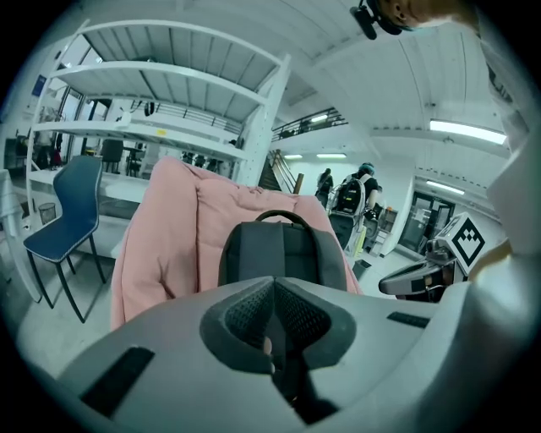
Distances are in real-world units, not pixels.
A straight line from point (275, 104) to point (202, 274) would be 65.0 inches long.
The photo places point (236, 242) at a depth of 8.4 inches.
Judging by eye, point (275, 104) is 45.9 inches from the camera.
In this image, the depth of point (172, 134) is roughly 21.7 inches.
